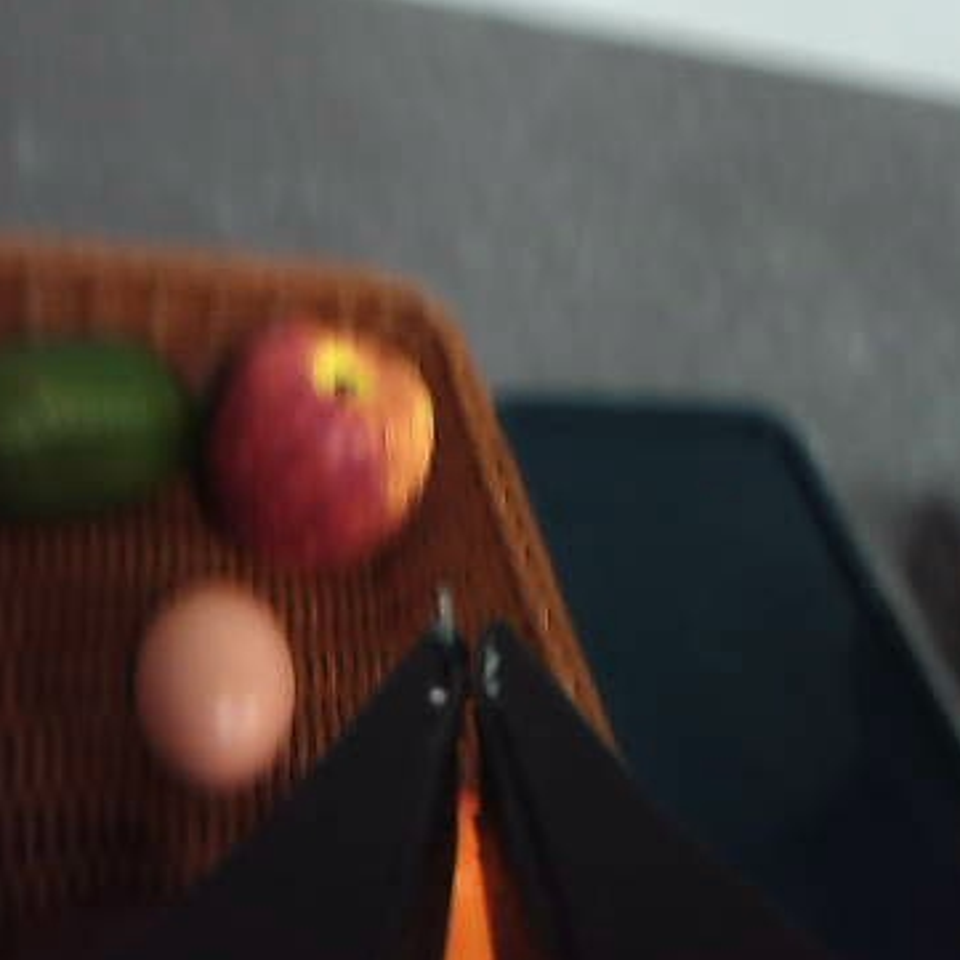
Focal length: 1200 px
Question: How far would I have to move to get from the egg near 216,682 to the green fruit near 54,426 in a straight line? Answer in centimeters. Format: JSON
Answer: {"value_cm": 8.7}

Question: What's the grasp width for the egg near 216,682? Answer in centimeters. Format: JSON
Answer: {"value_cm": 4.2}

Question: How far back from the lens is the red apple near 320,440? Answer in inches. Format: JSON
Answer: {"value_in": 14.0}

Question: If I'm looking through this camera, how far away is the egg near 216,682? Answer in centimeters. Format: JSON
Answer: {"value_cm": 32.0}

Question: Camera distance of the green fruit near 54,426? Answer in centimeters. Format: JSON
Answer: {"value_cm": 34.4}

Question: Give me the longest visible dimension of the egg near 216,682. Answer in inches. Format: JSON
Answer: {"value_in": 2.4}

